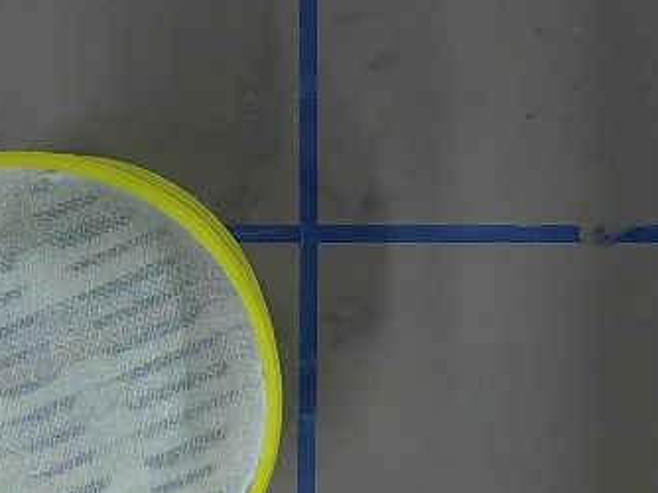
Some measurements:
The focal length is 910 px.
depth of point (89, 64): 498 millimeters.
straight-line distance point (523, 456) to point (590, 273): 112 millimeters.
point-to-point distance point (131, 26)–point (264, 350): 211 millimeters.
